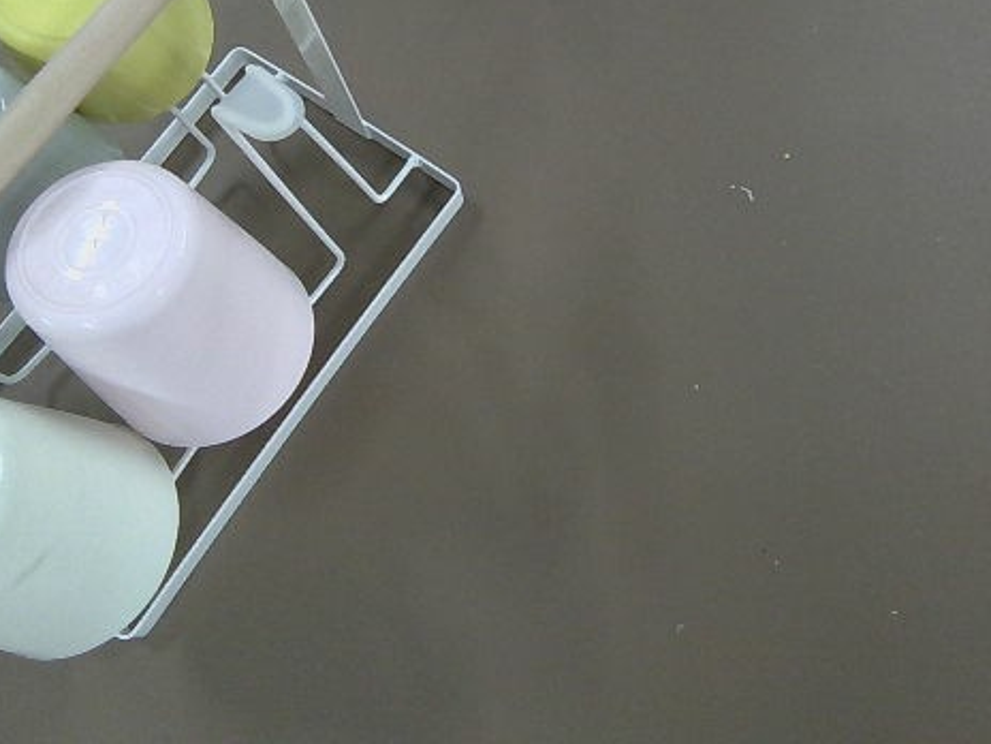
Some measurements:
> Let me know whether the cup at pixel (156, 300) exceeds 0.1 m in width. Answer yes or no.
No.
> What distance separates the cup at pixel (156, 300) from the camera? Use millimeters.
I'd estimate 273 mm.
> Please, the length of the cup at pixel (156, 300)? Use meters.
About 0.100 m.
